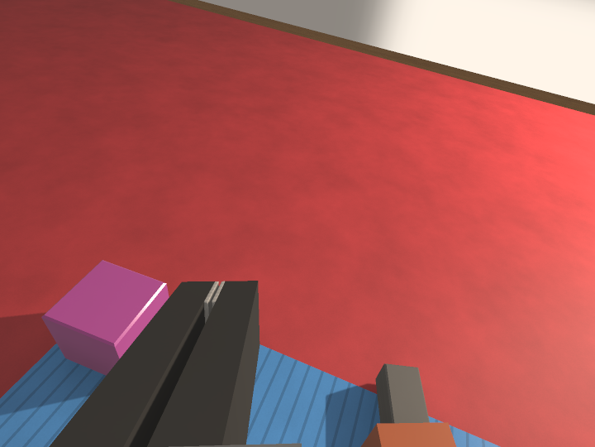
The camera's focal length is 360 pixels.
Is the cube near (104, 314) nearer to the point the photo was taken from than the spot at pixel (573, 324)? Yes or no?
Yes
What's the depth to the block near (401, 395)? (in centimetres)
Depth: 21.9 cm.
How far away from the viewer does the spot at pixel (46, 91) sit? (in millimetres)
That's 514 mm.
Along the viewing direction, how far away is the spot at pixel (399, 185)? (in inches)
Somewhere near 17.4 in.
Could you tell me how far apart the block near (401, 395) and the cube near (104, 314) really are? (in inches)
Roughly 7.2 in.
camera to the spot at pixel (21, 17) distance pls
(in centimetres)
Looks like 74.4 cm.
